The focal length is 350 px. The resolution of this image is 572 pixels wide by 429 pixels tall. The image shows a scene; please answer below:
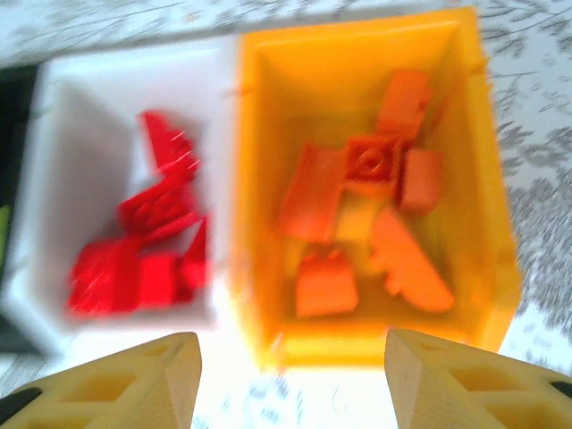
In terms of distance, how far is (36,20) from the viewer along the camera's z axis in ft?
1.077

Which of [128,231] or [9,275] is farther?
[128,231]

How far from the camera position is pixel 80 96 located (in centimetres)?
20.8

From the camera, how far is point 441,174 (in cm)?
19.8

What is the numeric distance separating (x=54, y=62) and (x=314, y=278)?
0.201 m

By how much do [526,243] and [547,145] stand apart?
0.220 feet

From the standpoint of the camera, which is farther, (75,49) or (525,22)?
(75,49)

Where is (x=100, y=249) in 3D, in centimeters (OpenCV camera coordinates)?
(-11.4, 2.1, 20.9)

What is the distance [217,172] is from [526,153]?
19.8 cm

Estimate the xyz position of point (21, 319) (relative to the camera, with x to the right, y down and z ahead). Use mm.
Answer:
(-140, 55, 181)

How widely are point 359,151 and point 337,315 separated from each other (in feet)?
0.325

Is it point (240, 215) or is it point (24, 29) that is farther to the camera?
point (24, 29)

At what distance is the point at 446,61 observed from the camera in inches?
7.13

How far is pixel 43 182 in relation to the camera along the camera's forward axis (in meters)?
0.189

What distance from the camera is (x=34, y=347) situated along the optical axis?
0.205 metres

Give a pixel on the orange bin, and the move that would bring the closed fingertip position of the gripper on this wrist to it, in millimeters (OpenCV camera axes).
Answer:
(349, 63), offset (32, -119, 98)

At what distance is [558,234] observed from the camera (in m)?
0.211

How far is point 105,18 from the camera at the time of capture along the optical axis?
31.4 cm
